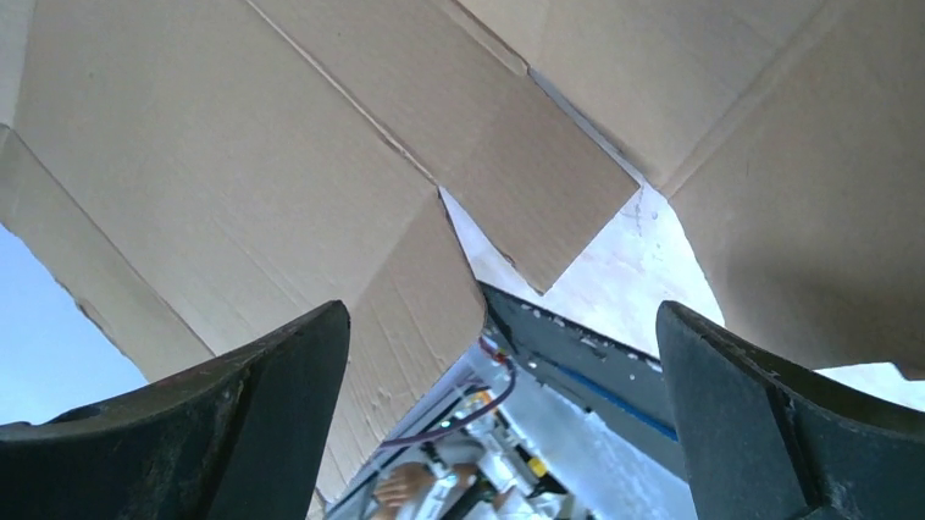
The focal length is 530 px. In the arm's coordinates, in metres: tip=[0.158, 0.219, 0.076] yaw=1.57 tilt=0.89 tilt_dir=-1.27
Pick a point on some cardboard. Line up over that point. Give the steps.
Cardboard: pixel (267, 86)
Spot straight below the gripper: (655, 182)
Offset right in the picture ≈ -0.155 m
Offset up in the picture ≈ -0.036 m (measured in the arm's xy plane; from this camera angle, the point appears above the landing spot)
Picture right, in the arm's axes = (cos(yaw), sin(yaw)) = (cos(1.57), sin(1.57)) = (0.001, 1.000)
Picture up, in the arm's axes = (-sin(yaw), cos(yaw)) = (-1.000, 0.001)
Move = offset right × picture right + offset up × picture up = -0.155 × (0.001, 1.000) + (-0.036) × (-1.000, 0.001) = (0.036, -0.155) m
Goal = tip + move = (0.158, 0.219) + (0.036, -0.155) = (0.194, 0.064) m
Length of the move = √(0.036² + (-0.155)²) = 0.159 m
Already lined up (within 0.02 m)? 0.159 ≥ 0.02, so no
